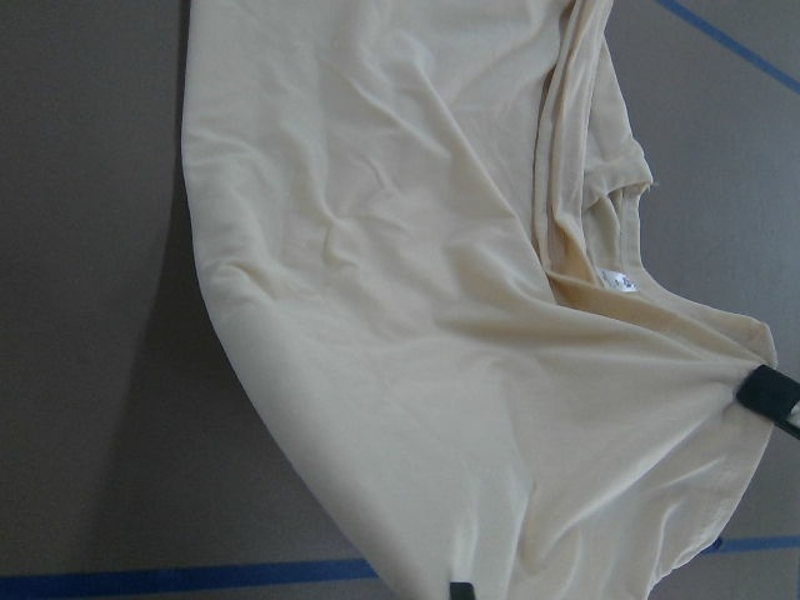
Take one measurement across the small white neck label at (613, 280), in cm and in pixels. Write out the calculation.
Real span ~ 2.8 cm
Endpoints: (600, 277), (636, 286)
Apparent span = sqrt((636 - 600)**2 + (286 - 277)**2) = 37 px
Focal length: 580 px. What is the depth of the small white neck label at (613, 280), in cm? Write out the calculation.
Depth = focal length * real span / apparent span = 580 * 2.8 / 37 = 43.9 cm
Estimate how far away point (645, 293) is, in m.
0.424
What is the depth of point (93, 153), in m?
0.272
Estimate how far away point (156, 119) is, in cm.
28.7
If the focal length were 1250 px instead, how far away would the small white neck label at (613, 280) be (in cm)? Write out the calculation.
Depth = focal length * real span / apparent span = 1250 * 2.8 / 37 = 94.6 cm
